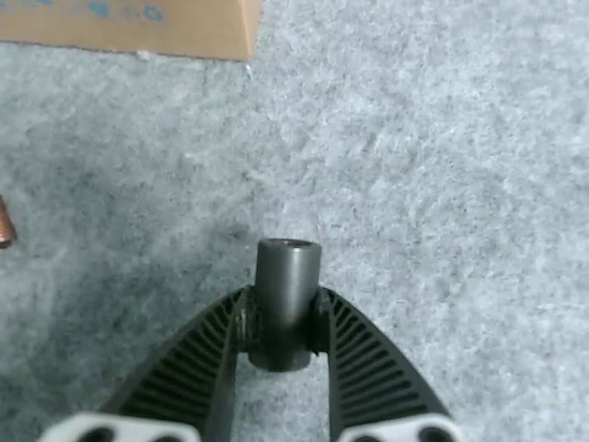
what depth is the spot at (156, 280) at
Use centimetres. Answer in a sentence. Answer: The distance between the lens and the spot at (156, 280) is 16.1 cm.
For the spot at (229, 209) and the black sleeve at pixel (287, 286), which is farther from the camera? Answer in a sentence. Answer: In terms of distance to the camera, between the spot at (229, 209) and the black sleeve at pixel (287, 286) the larger belongs to the spot at (229, 209).
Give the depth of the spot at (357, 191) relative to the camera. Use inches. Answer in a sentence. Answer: Looking through the camera, the spot at (357, 191) is about 6.8 in away.
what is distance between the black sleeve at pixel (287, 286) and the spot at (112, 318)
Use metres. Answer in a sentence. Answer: The spot at (112, 318) lies at a distance from the black sleeve at pixel (287, 286) of about 0.084 m.
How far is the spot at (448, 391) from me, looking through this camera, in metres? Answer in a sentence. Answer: The distance between the lens and the spot at (448, 391) is 0.147 m.
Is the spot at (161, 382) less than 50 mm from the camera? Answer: No.
